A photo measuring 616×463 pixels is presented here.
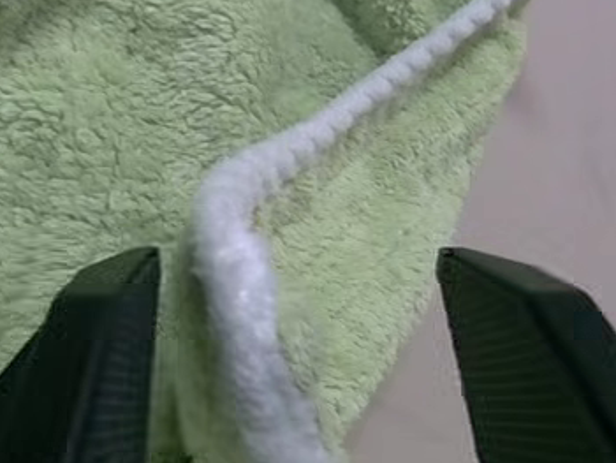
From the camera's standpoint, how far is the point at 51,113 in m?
0.110

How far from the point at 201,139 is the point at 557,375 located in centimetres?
7.7

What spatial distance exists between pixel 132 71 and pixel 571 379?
8.8cm

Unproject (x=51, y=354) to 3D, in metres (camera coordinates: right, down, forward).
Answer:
(-0.026, 0.012, 0.068)

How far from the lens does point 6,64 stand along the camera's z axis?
10.8 centimetres

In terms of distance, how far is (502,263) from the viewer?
95 mm

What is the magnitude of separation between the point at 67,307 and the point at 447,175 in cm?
11.8

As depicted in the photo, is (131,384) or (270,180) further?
(270,180)

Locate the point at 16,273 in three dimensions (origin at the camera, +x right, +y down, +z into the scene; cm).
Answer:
(-4.5, 0.7, 10.4)

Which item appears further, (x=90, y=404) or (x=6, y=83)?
(x=6, y=83)

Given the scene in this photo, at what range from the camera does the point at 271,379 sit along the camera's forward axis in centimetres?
8.9

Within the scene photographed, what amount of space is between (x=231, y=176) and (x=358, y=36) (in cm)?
7.4

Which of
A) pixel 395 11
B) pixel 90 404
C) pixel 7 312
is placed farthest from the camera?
pixel 395 11

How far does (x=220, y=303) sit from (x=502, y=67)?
125mm

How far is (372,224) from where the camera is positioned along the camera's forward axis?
5.95 inches

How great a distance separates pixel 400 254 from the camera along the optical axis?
15.3 centimetres

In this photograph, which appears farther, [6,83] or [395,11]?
[395,11]

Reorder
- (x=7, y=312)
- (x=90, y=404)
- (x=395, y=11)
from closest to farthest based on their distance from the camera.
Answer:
(x=90, y=404)
(x=7, y=312)
(x=395, y=11)

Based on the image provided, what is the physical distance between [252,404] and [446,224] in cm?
9.3

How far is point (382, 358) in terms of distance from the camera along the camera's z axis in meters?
0.135

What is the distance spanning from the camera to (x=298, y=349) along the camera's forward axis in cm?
9.5

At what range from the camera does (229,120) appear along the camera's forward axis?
0.131 metres

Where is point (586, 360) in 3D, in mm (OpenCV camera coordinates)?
(27, 13, 72)
